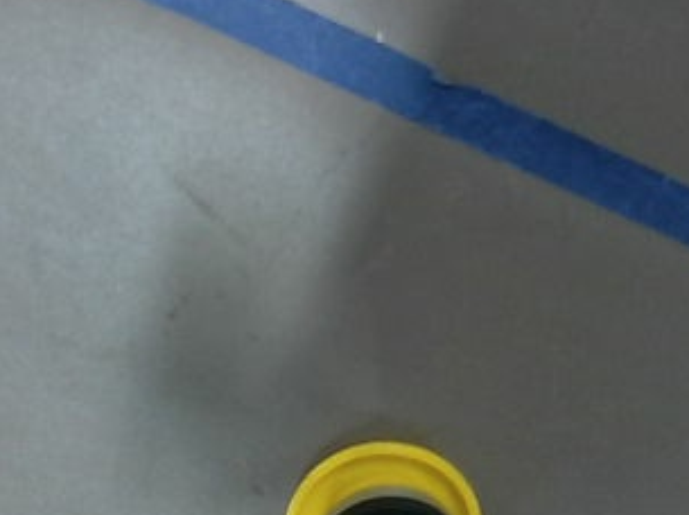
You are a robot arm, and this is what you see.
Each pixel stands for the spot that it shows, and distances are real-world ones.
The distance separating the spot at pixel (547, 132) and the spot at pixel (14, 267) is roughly 4.0 in.
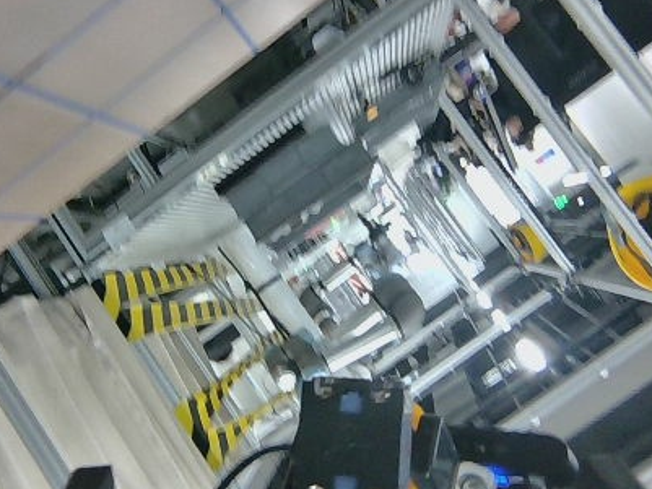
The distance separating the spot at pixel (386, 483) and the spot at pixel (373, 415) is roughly 1.1 in.
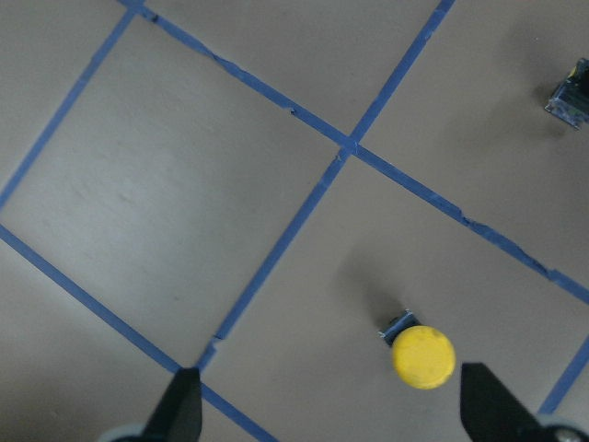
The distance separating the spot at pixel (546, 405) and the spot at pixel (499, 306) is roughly 3.2 in.
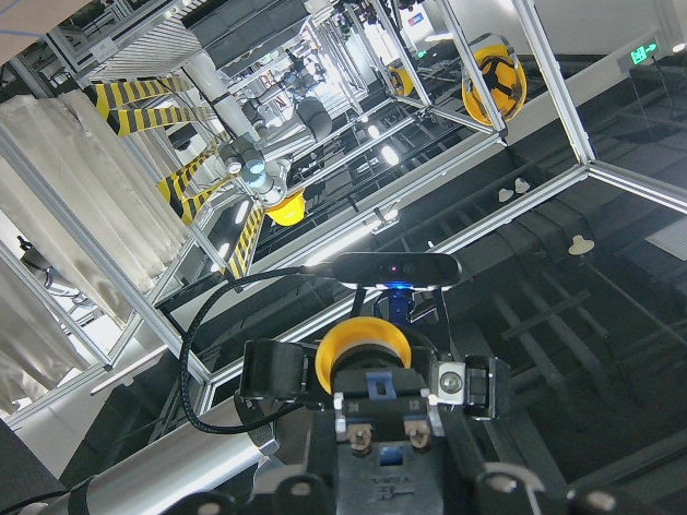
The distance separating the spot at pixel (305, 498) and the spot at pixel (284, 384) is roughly 4.8 in.
